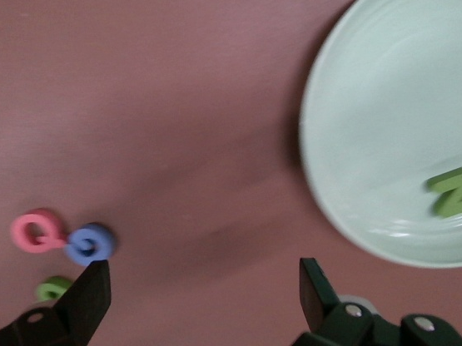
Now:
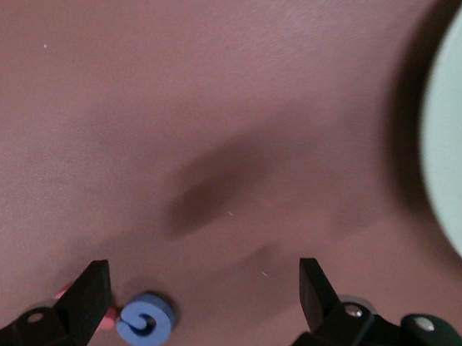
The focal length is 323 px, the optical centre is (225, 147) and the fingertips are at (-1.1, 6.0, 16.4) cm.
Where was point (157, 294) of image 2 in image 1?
[102, 225]
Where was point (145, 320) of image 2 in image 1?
[89, 243]
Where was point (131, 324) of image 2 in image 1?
[77, 246]
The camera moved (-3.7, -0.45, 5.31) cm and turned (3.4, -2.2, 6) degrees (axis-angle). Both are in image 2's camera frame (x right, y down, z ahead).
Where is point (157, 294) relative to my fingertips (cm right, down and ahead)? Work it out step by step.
Match in image 1: (102, 225)
Lens distortion: small
With the camera's turn undone = (102, 225) rotated by (-3.4, 2.2, -6) degrees = (124, 256)
Parallax in y = 256 - 294 = -38 px
Pixels from centre = 256 - 147 = 109 px
Depth = (focal length * move down - pixels from centre * move ahead) / parallax = (323 * (-0.45) - 109 * 5.31) / (-38) = (-145.35 - 578.79) / (-38) = -724.14 / (-38) = 19.1 cm
Right of the camera = (x - centre x) * depth / focal length = (157 - 225) * 19.1 / 323 = -4.0 cm
Down from the camera = (y - centre y) * depth / focal length = (294 - 147) * 19.1 / 323 = 8.7 cm
From the fingertips = (right, down, depth) - fingertips = (-4.0, 8.7, 19.1) - (-1.1, 6.0, 16.4) = (-2.9, 2.7, 2.7) cm
Between the fingers? no
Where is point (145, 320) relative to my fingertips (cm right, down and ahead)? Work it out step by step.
Match in image 1: (89, 243)
Lens distortion: small
With the camera's turn undone = (89, 243) rotated by (-3.4, 2.2, -6) degrees = (112, 276)
Parallax in y = 276 - 320 = -44 px
Pixels from centre = 276 - 147 = 129 px
Depth = (focal length * move down - pixels from centre * move ahead) / parallax = (323 * (-0.45) - 129 * 5.31) / (-44) = (-145.35 - 684.99) / (-44) = -830.34 / (-44) = 18.9 cm
Right of the camera = (x - centre x) * depth / focal length = (145 - 225) * 18.9 / 323 = -4.7 cm
Down from the camera = (y - centre y) * depth / focal length = (320 - 147) * 18.9 / 323 = 10.1 cm
From the fingertips = (right, down, depth) - fingertips = (-4.7, 10.1, 18.9) - (-1.1, 6.0, 16.4) = (-3.6, 4.1, 2.5) cm
Between the fingers? no
